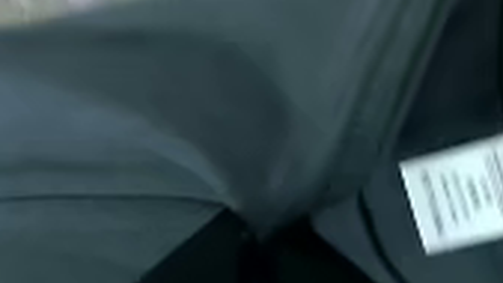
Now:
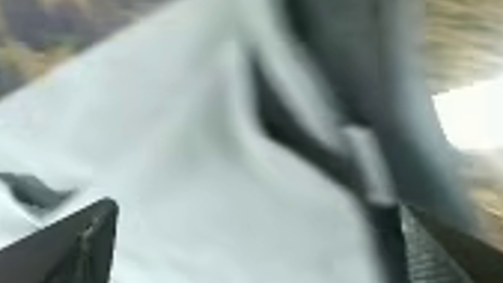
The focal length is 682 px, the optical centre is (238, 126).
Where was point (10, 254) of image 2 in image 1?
on the gripper
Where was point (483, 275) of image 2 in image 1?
on the gripper
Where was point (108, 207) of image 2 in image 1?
on the gripper
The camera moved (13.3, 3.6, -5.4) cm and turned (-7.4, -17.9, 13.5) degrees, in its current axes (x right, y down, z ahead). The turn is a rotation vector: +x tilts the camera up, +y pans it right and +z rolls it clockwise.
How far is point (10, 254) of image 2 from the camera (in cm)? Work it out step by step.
In image 1: it moves with the camera, so can't triangulate
Depth ≈ 12.7 cm
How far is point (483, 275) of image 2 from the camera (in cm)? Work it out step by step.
In image 1: it moves with the camera, so can't triangulate
Depth ≈ 12.4 cm
